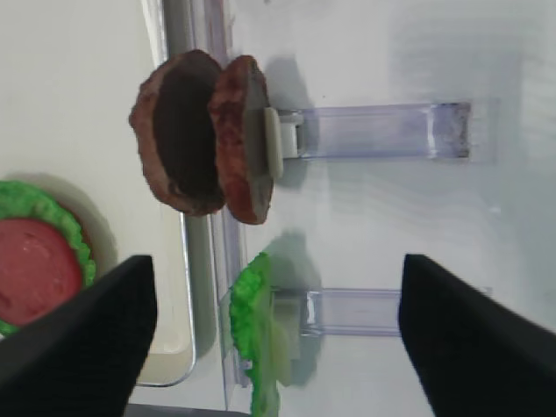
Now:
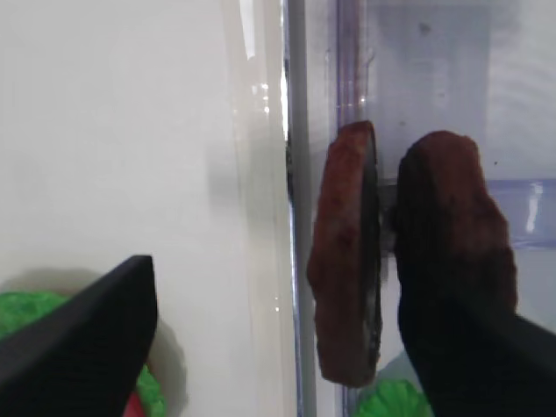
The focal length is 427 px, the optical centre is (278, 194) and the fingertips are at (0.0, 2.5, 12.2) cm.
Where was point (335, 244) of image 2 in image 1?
[142, 101]
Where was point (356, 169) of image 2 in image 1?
[167, 65]
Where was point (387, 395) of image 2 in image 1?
[255, 265]
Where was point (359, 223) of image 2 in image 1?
[158, 90]
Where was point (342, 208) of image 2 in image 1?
[151, 83]
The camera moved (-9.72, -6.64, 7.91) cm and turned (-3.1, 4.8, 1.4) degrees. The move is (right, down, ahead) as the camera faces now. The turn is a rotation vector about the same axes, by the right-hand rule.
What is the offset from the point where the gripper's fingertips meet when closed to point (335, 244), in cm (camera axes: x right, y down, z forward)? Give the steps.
In image 1: (142, 101)
Lens distortion: small
Corrected for the turn = (142, 101) rotated by (3.1, -4.8, -1.4) degrees = (97, 77)
Shift in x = 97 - 335 = -238 px
Pixels from centre = 97 - 278 = -181 px
Depth = (focal length * move right - pixels from centre * move ahead) / shift = (427 * (-9.72) - (-181) * 7.91) / (-238) = (-4150.44 - (-1431.71)) / (-238) = -2718.73 / (-238) = 11.4 cm
Right of the camera = (x - centre x) * depth / focal length = (335 - 278) * 11.4 / 427 = 1.5 cm
Down from the camera = (y - centre y) * depth / focal length = (244 - 194) * 11.4 / 427 = 1.3 cm
Offset = (right, down, depth) - fingertips = (1.5, 1.3, 11.4) - (0.0, 2.5, 12.2) = (1.5, -1.2, -0.8) cm
Would the fingertips close on that exact spot? maybe
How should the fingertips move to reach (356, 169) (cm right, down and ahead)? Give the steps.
In image 1: (167, 65)
Lens distortion: small
Corrected for the turn = (167, 65) rotated by (3.1, -4.8, -1.4) degrees = (122, 39)
Shift in x = 122 - 356 = -234 px
Pixels from centre = 122 - 278 = -156 px
Depth = (focal length * move right - pixels from centre * move ahead) / shift = (427 * (-9.72) - (-156) * 7.91) / (-234) = (-4150.44 - (-1233.96)) / (-234) = -2916.48 / (-234) = 12.5 cm
Right of the camera = (x - centre x) * depth / focal length = (356 - 278) * 12.5 / 427 = 2.3 cm
Down from the camera = (y - centre y) * depth / focal length = (169 - 194) * 12.5 / 427 = -0.7 cm
Offset = (right, down, depth) - fingertips = (2.3, -0.7, 12.5) - (0.0, 2.5, 12.2) = (2.3, -3.2, 0.3) cm
Would the fingertips close on that exact spot? no
